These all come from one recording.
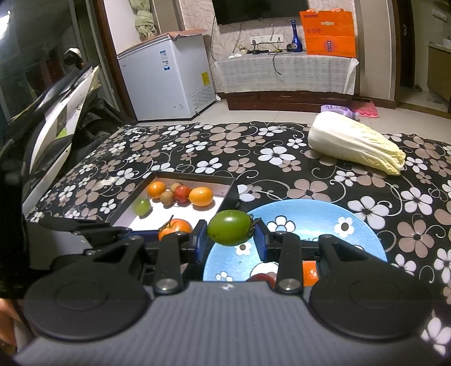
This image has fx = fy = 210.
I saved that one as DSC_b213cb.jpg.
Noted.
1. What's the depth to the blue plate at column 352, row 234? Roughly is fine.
Around 22 centimeters.
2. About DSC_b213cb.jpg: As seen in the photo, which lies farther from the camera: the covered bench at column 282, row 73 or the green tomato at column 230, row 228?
I'd go with the covered bench.
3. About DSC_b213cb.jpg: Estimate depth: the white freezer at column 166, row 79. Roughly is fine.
176 centimeters, roughly.
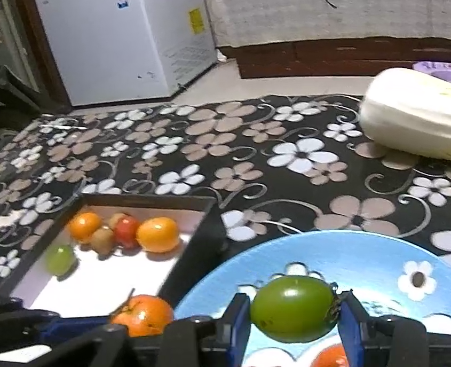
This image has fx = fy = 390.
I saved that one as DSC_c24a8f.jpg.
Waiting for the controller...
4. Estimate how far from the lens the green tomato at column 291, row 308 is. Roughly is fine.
The camera is 13 centimeters from the green tomato at column 291, row 308.
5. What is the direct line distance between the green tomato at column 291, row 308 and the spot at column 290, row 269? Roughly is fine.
16 centimeters or so.
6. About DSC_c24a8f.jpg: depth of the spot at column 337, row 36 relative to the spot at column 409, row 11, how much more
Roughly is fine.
Estimated 22 centimeters.
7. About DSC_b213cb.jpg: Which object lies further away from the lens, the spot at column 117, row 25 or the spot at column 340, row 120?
The spot at column 117, row 25.
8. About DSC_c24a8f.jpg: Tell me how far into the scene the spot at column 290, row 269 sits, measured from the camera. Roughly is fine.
I'd estimate 28 centimeters.
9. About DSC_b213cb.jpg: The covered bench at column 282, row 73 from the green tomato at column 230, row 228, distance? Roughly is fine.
Roughly 170 centimeters in a straight line.
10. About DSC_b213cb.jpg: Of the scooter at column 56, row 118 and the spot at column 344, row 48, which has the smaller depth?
The scooter at column 56, row 118 is in front.
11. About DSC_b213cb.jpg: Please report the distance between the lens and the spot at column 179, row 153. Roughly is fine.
Close to 51 centimeters.
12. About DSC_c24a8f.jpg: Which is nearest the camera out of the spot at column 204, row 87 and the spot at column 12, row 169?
That's the spot at column 12, row 169.
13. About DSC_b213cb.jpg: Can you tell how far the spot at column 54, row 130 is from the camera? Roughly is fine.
84 centimeters from the camera.
